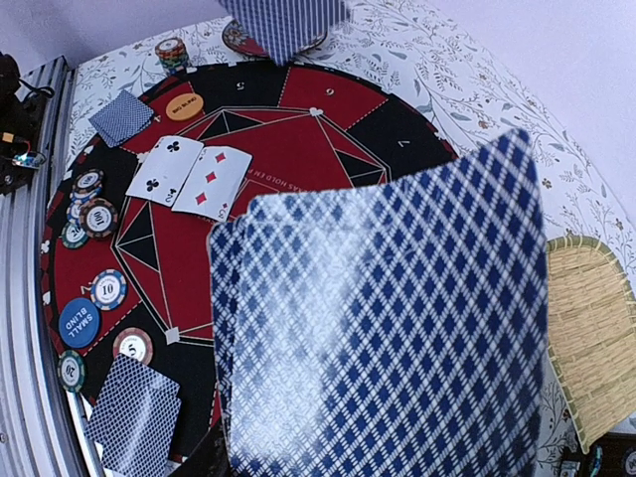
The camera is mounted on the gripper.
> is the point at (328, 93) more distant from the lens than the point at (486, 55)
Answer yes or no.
no
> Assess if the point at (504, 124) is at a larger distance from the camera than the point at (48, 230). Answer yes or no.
yes
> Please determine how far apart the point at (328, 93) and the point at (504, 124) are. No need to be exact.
0.25 meters
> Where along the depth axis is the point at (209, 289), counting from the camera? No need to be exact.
0.28 meters
